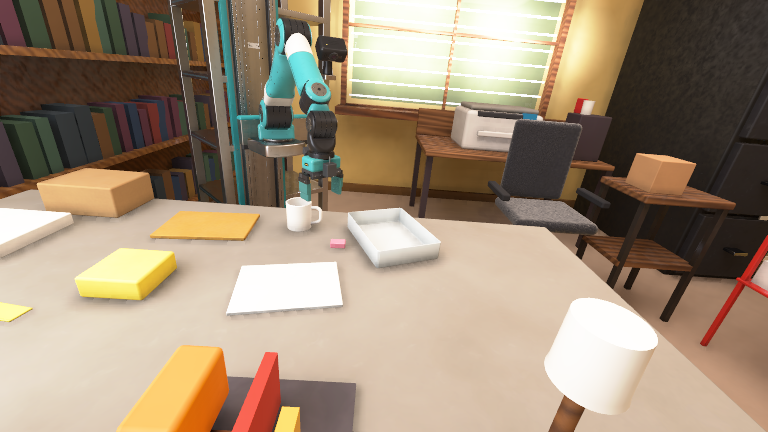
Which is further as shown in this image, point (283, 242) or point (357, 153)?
point (357, 153)

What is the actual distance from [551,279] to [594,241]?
1.38 m

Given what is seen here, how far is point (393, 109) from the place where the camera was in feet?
10.35

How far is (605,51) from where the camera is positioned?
3150 millimetres

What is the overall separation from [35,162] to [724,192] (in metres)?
3.76

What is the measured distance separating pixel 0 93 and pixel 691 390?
233.9 centimetres

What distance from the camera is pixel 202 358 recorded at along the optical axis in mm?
410

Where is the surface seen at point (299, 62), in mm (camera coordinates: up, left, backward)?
(409, 225, -855)

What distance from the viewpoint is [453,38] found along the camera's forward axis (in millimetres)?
2922

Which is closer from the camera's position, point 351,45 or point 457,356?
point 457,356

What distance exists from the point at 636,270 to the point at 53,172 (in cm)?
325.4

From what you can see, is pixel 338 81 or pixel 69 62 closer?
pixel 69 62

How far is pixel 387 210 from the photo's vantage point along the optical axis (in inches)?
44.40

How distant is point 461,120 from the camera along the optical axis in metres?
2.59

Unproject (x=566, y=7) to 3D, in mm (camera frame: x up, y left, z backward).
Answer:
(1860, -1628, -2865)

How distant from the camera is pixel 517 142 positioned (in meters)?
2.01

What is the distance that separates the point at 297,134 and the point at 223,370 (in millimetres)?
1152

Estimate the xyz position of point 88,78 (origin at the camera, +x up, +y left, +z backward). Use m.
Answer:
(0.708, 1.521, -1.654)

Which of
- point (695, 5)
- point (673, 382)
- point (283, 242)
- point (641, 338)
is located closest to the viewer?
point (641, 338)

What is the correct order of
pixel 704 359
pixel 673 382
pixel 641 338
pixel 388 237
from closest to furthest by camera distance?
pixel 641 338 → pixel 673 382 → pixel 388 237 → pixel 704 359

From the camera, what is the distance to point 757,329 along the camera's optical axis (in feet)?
6.40

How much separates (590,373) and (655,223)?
2291mm

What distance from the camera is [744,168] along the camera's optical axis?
208.3 cm
